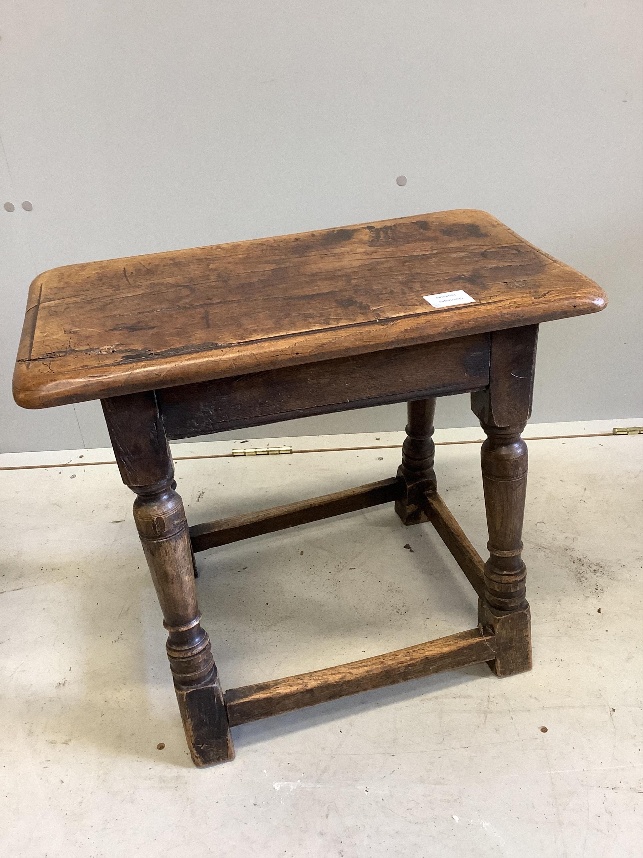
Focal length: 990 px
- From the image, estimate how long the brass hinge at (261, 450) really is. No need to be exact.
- 3 inches
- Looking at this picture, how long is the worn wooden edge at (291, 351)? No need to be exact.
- 17 inches
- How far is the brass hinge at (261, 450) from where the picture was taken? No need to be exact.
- 50 inches
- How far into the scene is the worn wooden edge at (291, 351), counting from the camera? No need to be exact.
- 28 inches
